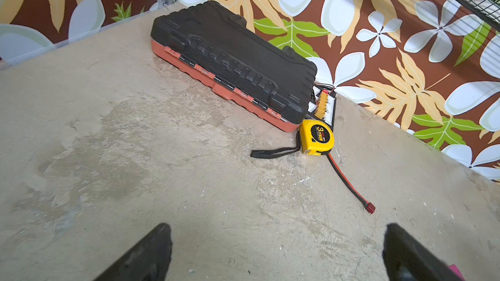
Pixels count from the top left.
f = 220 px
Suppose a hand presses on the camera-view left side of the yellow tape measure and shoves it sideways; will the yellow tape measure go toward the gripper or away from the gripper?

Away from the gripper.

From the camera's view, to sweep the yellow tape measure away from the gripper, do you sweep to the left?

No.

